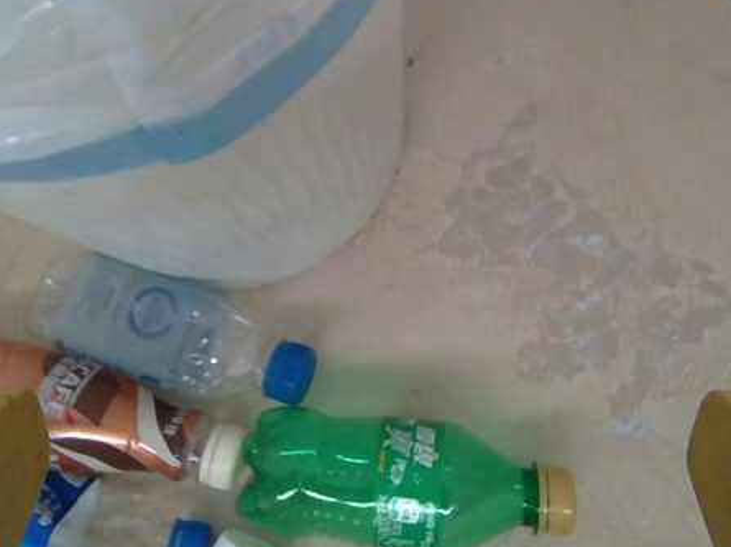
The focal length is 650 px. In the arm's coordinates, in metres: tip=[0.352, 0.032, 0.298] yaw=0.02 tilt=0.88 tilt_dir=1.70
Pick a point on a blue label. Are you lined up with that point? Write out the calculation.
Blue label: pixel (61, 491)
Going straight down, the gripper lands at: (434, 454)
Error right in the image: about -0.192 m
Error up in the image: about -0.018 m
Image right, in the arm's axes = (cos(yaw), sin(yaw)) = (cos(0.02), sin(0.02)) = (1.000, 0.020)
Image up, in the arm's axes = (-sin(yaw), cos(yaw)) = (-0.020, 1.000)
Move = error right * image right + error up * image up = -0.192 * (1.000, 0.020) + (-0.018) * (-0.020, 1.000) = (-0.192, -0.022) m
New position = tip + move = (0.352, 0.032) + (-0.192, -0.022) = (0.160, 0.010) m
Distance to move = sqrt((-0.192)^2 + (-0.022)^2) = 0.193 m
Lined up (within 0.02 m)? 0.193 >= 0.02, so no
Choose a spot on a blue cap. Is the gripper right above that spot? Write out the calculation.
Blue cap: pixel (291, 365)
Going straight down, the gripper lands at: (434, 454)
Error right in the image: about -0.074 m
Error up in the image: about 0.044 m
Image right, in the arm's axes = (cos(yaw), sin(yaw)) = (cos(0.02), sin(0.02)) = (1.000, 0.020)
Image up, in the arm's axes = (-sin(yaw), cos(yaw)) = (-0.020, 1.000)
Move = error right * image right + error up * image up = -0.074 * (1.000, 0.020) + 0.044 * (-0.020, 1.000) = (-0.075, 0.043) m
New position = tip + move = (0.352, 0.032) + (-0.075, 0.043) = (0.277, 0.075) m
Distance to move = sqrt((-0.075)^2 + 0.043^2) = 0.086 m
Lined up (within 0.02 m)? 0.086 >= 0.02, so no
